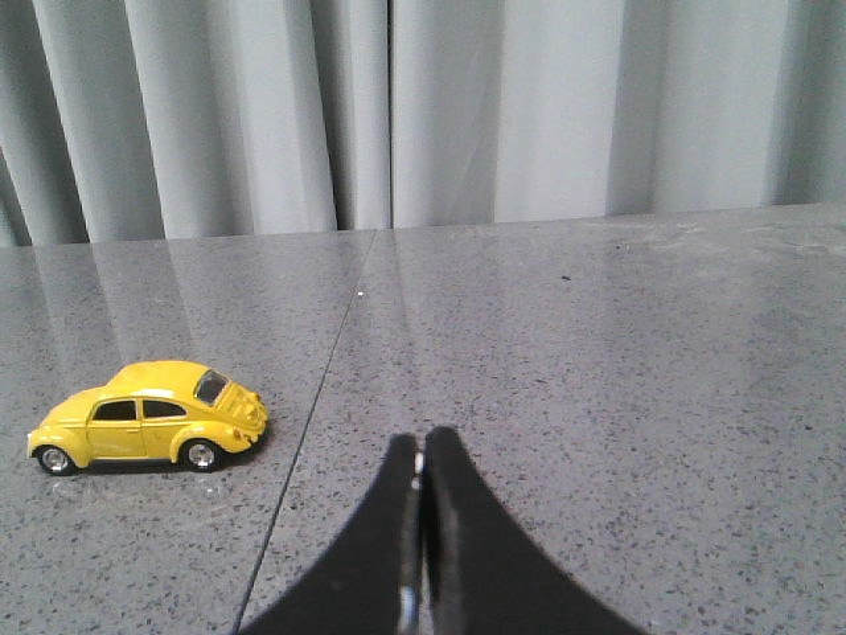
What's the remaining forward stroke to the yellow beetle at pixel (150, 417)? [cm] Around 15.9 centimetres
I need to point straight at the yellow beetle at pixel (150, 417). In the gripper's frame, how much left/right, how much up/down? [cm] Left: 12.5 centimetres / down: 8.1 centimetres
